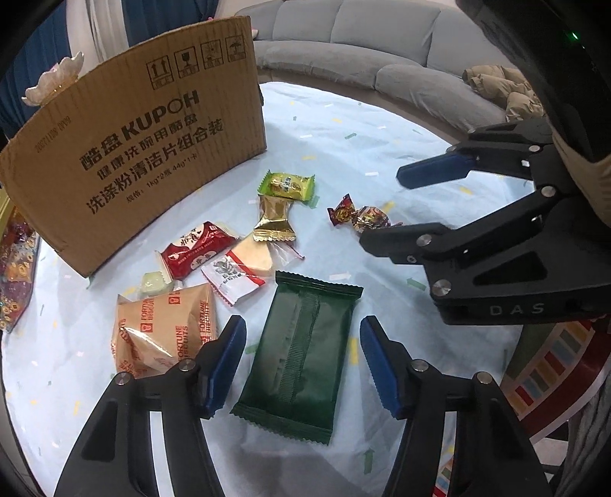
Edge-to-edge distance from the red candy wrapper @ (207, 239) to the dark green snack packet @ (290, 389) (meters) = 0.041
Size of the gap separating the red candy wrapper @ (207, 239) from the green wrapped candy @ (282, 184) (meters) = 0.045
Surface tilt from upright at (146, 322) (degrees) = 60
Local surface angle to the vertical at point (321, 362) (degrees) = 87
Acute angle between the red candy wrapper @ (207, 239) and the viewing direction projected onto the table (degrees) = 58
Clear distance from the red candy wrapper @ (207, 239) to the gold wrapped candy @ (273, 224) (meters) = 0.012
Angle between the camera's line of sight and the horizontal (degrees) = 55
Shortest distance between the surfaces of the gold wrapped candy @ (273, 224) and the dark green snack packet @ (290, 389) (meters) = 0.026
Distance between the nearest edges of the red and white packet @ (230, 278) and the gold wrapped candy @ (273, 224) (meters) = 0.017
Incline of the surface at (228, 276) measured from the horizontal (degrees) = 5
